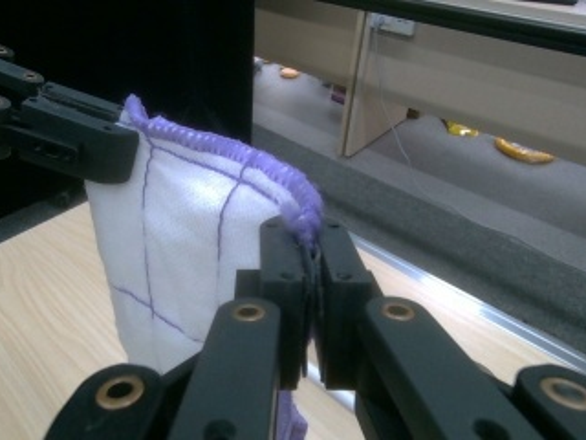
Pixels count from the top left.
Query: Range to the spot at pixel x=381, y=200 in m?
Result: 1.67
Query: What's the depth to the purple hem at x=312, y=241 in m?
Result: 0.10
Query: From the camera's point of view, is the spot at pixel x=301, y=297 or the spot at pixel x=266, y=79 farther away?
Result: spot at pixel x=266, y=79
